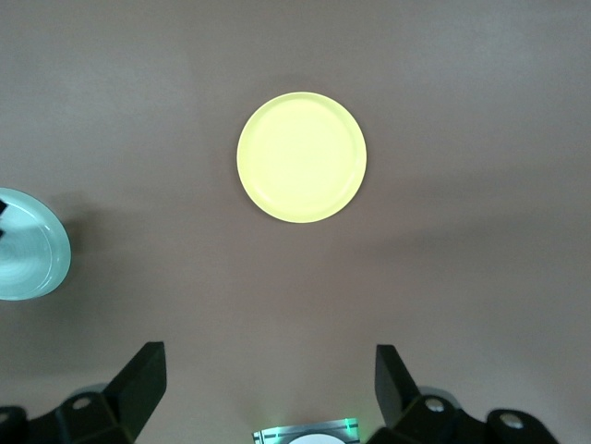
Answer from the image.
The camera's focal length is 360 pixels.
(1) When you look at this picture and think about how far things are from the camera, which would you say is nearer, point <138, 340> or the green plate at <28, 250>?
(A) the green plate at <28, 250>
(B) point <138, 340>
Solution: A
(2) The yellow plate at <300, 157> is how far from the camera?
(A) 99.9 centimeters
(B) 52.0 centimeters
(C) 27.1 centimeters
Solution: B
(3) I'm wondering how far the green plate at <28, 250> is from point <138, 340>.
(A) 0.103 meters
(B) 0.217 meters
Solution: B
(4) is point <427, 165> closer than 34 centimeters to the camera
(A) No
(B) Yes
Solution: A
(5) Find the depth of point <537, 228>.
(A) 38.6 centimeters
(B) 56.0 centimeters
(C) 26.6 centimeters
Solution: B
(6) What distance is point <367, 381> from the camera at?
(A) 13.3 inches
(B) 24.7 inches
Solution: B
